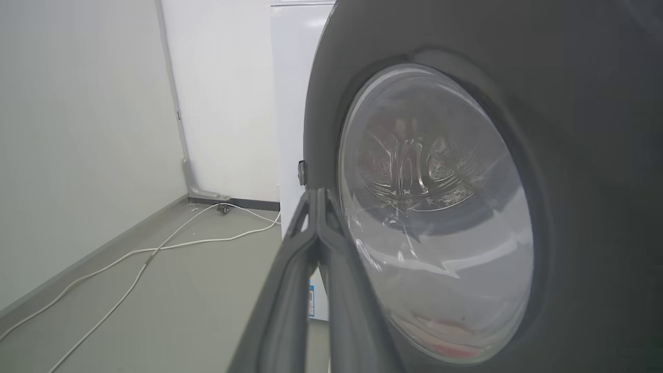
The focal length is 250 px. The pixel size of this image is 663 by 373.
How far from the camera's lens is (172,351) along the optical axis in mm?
619

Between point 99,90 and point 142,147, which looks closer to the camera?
point 99,90

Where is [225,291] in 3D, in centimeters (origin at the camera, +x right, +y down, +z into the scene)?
(-32.9, 35.8, 80.3)

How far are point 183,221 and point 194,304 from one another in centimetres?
53.7

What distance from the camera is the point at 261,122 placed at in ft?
3.67

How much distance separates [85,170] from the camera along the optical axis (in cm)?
79.5

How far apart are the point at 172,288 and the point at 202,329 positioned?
0.717 ft

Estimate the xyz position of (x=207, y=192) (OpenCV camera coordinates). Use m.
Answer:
(-0.613, 0.069, 1.292)

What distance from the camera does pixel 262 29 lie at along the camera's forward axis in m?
0.97

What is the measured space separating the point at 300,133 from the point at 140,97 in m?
0.86

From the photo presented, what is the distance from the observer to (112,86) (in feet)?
2.79

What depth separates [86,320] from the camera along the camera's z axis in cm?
69.0

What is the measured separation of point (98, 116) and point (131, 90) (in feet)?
0.55

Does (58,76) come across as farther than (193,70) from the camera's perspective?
No

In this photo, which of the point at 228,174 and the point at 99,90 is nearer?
the point at 99,90

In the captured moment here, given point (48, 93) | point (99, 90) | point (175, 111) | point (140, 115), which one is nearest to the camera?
point (48, 93)

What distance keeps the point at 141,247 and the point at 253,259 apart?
0.47m

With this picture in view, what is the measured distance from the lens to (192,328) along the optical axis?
68.2 centimetres

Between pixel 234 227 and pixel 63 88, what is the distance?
743mm

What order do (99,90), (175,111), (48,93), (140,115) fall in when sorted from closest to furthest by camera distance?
(48,93), (99,90), (140,115), (175,111)

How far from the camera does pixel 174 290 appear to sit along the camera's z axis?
804mm

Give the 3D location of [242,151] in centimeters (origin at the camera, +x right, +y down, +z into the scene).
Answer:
(-40.5, -13.1, 119.1)

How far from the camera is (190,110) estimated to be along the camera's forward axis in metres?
1.16
